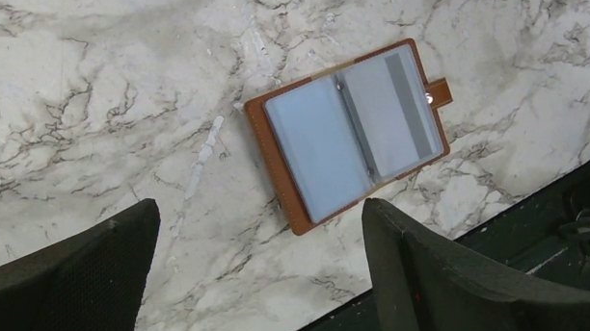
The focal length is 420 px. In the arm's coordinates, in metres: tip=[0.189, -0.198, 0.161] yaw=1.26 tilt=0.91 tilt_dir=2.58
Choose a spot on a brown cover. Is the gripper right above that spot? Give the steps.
Brown cover: pixel (437, 88)
Where the gripper would land: (201, 180)
Gap right in the picture ≈ 0.189 m
Gap up in the picture ≈ 0.071 m
Picture right, in the arm's axes = (cos(yaw), sin(yaw)) = (cos(1.26), sin(1.26)) = (0.306, 0.952)
Picture up, in the arm's axes = (-sin(yaw), cos(yaw)) = (-0.952, 0.306)
Move = gap right · picture right + gap up · picture up = 0.189 · (0.306, 0.952) + 0.071 · (-0.952, 0.306) = (-0.010, 0.202) m
New position = tip + move = (0.189, -0.198) + (-0.010, 0.202) = (0.179, 0.004) m
Length of the move = √((-0.010)² + 0.202²) = 0.202 m
Lined up (within 0.02 m)? 0.202 ≥ 0.02, so no
